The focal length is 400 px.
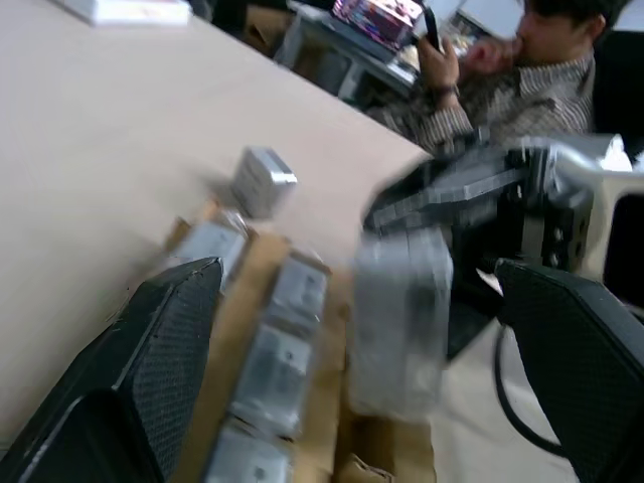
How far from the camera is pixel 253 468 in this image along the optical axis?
0.392 ft

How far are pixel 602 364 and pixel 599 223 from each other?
83mm

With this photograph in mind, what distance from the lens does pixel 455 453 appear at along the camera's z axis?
0.691 feet

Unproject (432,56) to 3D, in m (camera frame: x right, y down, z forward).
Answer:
(0.254, -0.440, 0.912)

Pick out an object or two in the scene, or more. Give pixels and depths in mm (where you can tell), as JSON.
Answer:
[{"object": "person", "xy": [503, 71]}, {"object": "tray", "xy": [277, 332], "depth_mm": 163}]

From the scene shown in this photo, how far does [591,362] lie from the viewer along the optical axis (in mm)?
66

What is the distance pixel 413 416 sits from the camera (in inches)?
4.45

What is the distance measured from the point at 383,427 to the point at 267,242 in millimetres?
110

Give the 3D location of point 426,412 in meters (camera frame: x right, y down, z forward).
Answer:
(0.029, 0.048, 0.112)

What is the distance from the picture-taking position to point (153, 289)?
7.5cm

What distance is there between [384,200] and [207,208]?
5.16 inches

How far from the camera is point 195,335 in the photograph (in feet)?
0.27

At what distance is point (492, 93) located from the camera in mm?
996

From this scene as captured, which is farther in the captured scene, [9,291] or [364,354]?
[9,291]

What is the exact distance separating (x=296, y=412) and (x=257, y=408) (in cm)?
1.5

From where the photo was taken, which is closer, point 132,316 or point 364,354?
point 132,316

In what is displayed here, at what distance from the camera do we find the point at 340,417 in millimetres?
165

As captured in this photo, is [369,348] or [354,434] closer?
[369,348]
